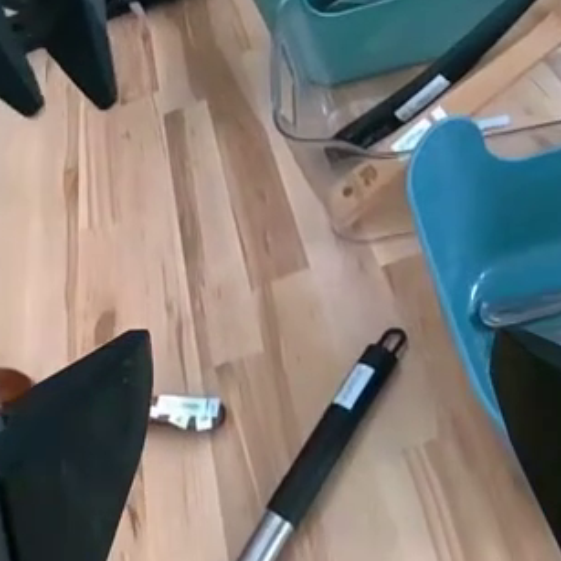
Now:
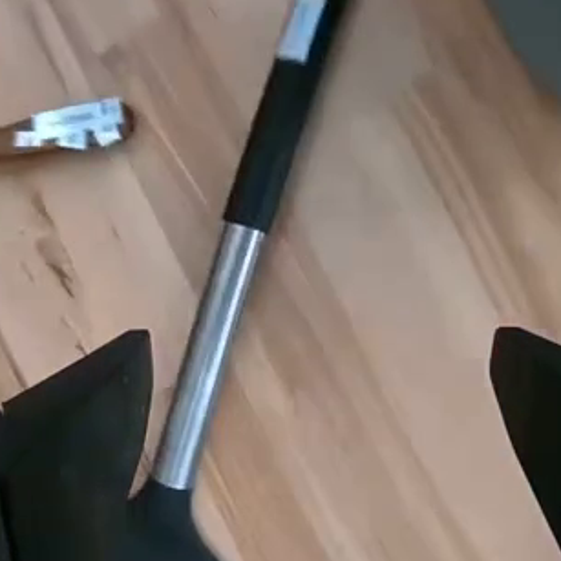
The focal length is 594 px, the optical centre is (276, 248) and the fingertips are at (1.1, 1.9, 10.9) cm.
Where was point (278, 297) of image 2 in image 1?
out of view
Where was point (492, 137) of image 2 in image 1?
[476, 501]
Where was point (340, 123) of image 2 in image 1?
[367, 461]
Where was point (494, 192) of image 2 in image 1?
[471, 543]
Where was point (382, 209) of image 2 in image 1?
[387, 537]
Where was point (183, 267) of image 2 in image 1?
[226, 540]
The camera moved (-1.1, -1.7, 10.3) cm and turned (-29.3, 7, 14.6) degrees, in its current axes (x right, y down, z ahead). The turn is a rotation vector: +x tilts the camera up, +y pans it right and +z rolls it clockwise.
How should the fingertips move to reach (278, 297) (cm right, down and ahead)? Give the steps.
Match in image 1: out of view, so can't triangulate
Depth by eye: about 23.6 cm
Right of the camera = (x - centre x) * depth / focal length = (278 - 276) * 23.6 / 594 = 0.1 cm
Down from the camera = (y - centre y) * depth / focal length = (297 - 248) * 23.6 / 594 = 1.9 cm
Offset = (right, down, depth) - fingertips = (0.1, 1.9, 23.6) - (1.1, 1.9, 10.9) = (-1.0, 0.0, 12.7) cm
Is that point where the fingertips would close? no
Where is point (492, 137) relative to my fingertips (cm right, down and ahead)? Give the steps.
Match in image 1: (476, 501)
Lens distortion: small
With the camera's turn undone = (476, 501) rotated by (29.3, -7, -14.6) degrees = (403, 139)
Shift in x = 403 - 492 = -89 px
Pixels from centre = 403 - 276 = 127 px
Depth = (focal length * move right - pixels from centre * move ahead) / shift = (594 * (-1.1) - 127 * 10.3) / (-89) = (-653.4 - 1308.1) / (-89) = -1961.5 / (-89) = 22.0 cm
Right of the camera = (x - centre x) * depth / focal length = (492 - 276) * 22.0 / 594 = 8.0 cm
Down from the camera = (y - centre y) * depth / focal length = (137 - 248) * 22.0 / 594 = -4.1 cm
Offset = (right, down, depth) - fingertips = (8.0, -4.1, 22.0) - (1.1, 1.9, 10.9) = (6.9, -6.0, 11.1) cm
Is that point where the fingertips would close? no
